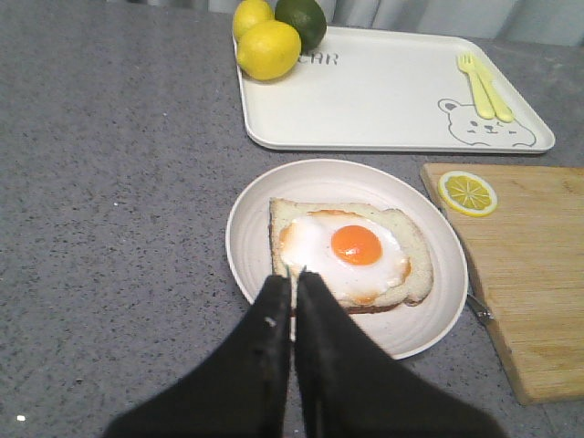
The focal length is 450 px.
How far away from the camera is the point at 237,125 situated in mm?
482

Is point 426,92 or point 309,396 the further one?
point 426,92

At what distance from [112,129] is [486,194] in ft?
1.24

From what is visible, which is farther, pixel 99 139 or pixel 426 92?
pixel 426 92

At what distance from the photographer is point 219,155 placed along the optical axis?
44.6cm

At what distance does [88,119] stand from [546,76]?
643mm

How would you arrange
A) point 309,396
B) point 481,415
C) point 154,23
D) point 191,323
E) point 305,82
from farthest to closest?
point 154,23
point 305,82
point 191,323
point 309,396
point 481,415

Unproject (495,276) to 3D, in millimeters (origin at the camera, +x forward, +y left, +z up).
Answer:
(378, -170, -66)

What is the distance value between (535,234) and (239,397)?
1.407ft

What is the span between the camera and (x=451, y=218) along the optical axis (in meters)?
0.42

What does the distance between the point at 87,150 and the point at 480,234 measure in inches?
14.64

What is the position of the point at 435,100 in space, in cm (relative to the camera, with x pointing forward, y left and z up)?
(58.2, -18.5, 12.7)

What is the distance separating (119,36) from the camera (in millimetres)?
565

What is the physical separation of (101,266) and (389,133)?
334mm

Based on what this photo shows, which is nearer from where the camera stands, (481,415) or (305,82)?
(481,415)

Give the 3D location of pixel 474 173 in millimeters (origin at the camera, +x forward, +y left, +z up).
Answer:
(470, -190, 26)

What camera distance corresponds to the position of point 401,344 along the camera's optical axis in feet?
1.07

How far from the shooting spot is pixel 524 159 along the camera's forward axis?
1.734ft

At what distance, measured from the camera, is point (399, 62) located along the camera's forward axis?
0.64 metres

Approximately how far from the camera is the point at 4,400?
269mm

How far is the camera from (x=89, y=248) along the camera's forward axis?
0.35 metres

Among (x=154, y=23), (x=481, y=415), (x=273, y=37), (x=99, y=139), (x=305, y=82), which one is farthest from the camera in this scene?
(x=154, y=23)

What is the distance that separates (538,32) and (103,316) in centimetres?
82.3
